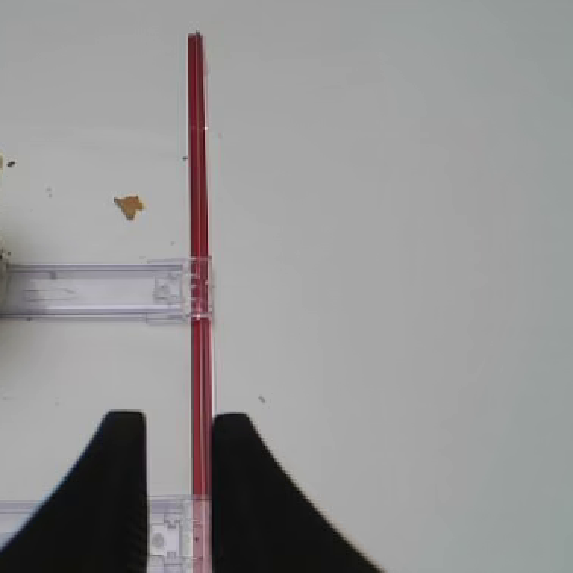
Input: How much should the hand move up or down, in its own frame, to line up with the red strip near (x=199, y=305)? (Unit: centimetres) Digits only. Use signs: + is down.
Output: +9.4
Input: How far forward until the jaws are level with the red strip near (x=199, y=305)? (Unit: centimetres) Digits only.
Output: 26.7
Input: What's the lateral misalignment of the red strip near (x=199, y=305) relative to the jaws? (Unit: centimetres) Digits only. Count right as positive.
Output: +1.2
